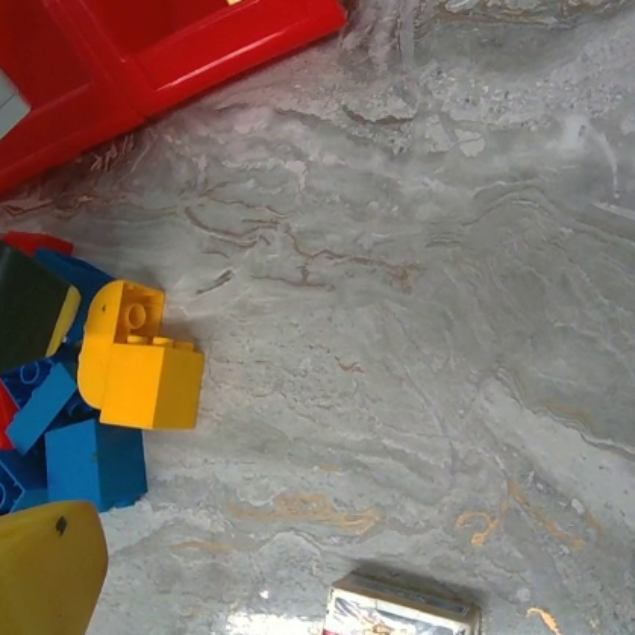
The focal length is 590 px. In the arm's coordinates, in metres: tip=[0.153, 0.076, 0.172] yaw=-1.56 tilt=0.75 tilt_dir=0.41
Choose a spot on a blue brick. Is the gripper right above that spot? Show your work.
Blue brick: pixel (94, 461)
Spot straight below the gripper: (530, 474)
Gap right in the image ≈ -0.197 m
Gap up in the image ≈ 0.008 m
Image right, in the arm's axes = (cos(yaw), sin(yaw)) = (cos(-1.56), sin(-1.56)) = (0.011, -1.000)
Image up, in the arm's axes = (-sin(yaw), cos(yaw)) = (1.000, 0.011)
Move = gap right × image right + gap up × image up = -0.197 × (0.011, -1.000) + 0.008 × (1.000, 0.011) = (0.006, 0.197) m
Goal = tip + move = (0.153, 0.076) + (0.006, 0.197) = (0.159, 0.273) m
Distance to move = √(0.006² + 0.197²) = 0.197 m
Lined up (within 0.02 m)? 0.197 ≥ 0.02, so no
